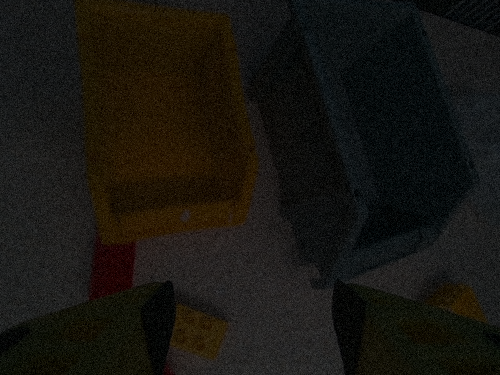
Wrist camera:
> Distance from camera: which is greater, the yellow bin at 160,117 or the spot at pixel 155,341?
The yellow bin at 160,117
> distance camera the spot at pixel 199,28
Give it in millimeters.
255mm
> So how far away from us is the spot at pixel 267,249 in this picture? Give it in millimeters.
311mm
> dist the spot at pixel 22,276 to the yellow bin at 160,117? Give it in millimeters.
175mm
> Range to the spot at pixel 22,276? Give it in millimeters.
232mm
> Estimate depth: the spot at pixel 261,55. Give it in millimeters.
362mm
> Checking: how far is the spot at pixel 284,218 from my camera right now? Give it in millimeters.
316mm
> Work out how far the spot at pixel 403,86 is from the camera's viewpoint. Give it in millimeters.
321mm
